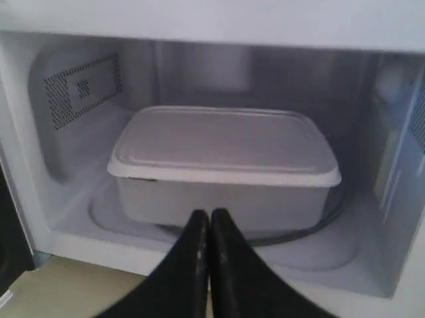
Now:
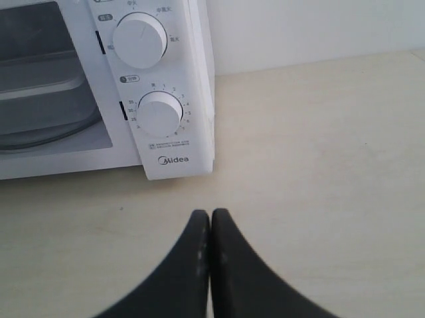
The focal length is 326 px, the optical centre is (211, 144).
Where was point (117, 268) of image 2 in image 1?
out of view
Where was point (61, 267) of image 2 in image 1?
out of view
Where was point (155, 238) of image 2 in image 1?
out of view
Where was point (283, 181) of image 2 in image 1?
out of view
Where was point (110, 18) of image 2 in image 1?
out of view
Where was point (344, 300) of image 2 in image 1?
out of view
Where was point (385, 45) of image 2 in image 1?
out of view
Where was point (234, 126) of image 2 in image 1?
out of view
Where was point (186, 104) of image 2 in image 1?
out of view
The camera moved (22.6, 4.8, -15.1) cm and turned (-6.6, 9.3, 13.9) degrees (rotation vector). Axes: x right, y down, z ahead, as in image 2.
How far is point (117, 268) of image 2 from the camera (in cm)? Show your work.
Same point in image 1: out of view, so can't triangulate
Depth: about 31.9 cm
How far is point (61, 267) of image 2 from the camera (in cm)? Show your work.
Same point in image 1: out of view, so can't triangulate
Depth: about 32.9 cm
